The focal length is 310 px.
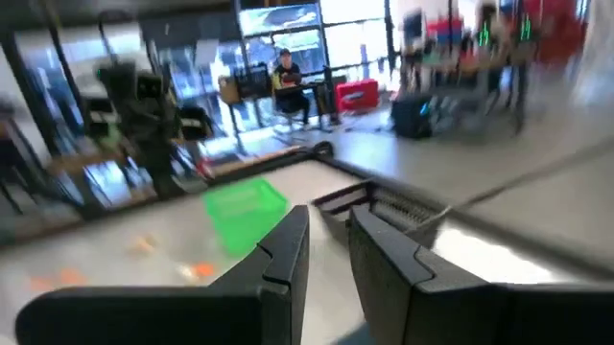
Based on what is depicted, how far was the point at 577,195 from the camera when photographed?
1820mm

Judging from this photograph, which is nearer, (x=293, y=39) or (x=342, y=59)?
(x=293, y=39)

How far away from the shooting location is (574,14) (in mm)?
3062

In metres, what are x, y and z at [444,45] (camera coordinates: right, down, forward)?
(1.503, -1.351, 3.329)

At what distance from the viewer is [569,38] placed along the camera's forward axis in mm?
3133

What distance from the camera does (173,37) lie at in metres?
2.72

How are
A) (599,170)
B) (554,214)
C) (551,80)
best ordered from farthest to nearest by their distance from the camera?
1. (551,80)
2. (599,170)
3. (554,214)

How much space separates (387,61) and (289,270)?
4129 millimetres

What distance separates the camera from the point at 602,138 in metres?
2.50

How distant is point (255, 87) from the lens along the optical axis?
3319mm

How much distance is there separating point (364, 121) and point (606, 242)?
8.954 ft

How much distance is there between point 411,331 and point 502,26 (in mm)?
3887

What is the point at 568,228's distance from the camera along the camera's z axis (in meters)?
1.54

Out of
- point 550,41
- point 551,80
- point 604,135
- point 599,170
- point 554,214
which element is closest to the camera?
point 554,214

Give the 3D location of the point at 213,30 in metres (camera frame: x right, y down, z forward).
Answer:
(-0.842, -1.301, 2.863)

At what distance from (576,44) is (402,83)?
171.4cm

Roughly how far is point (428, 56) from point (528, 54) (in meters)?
0.96

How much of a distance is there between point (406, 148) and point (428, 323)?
122.91 inches

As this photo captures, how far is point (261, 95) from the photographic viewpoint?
3363mm

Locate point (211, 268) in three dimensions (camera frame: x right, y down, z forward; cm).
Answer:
(-12.0, 12.5, 39.9)

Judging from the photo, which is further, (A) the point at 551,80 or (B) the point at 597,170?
(A) the point at 551,80

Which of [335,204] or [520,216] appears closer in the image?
[335,204]

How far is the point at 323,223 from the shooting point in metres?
0.46
